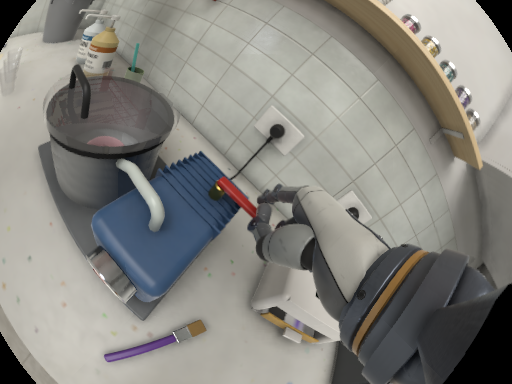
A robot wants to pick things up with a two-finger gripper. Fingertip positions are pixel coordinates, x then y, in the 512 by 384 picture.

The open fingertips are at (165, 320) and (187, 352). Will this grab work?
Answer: Yes

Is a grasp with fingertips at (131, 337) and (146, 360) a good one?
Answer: Yes

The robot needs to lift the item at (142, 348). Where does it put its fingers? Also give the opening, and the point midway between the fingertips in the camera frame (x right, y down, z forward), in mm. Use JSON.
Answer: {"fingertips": [[150, 333], [162, 354]], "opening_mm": 34, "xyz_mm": [-131, 200, 142]}

